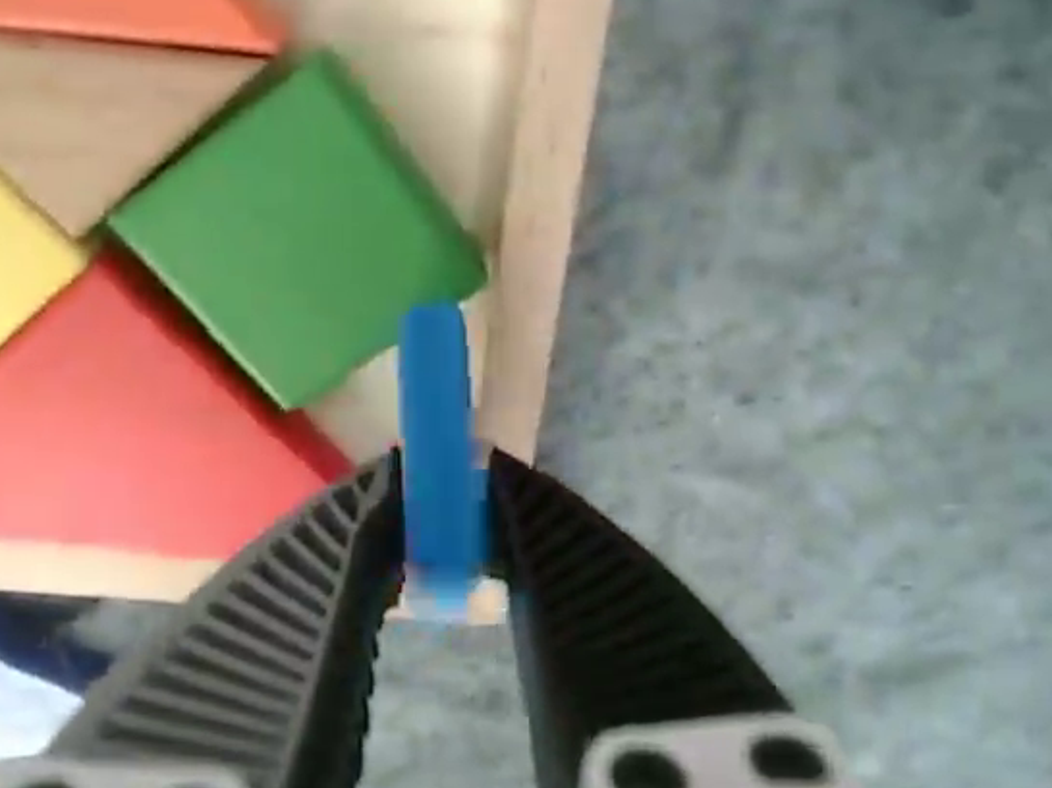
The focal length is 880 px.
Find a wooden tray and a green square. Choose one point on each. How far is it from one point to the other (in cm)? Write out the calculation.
Wooden tray: pixel (547, 203), depth ≈ 11.1 cm
Green square: pixel (296, 232), depth ≈ 10.9 cm
Offset in the image plane ≈ 3.2 cm
Depth offset = 11.1 − 10.9 = 0.2 cm
Distance = √(offset in the image plane² + depth offset²) = √(3.2² + 0.2²) = 3.2 cm
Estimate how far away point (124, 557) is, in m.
0.134
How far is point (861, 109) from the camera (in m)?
0.116
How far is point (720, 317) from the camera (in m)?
0.129
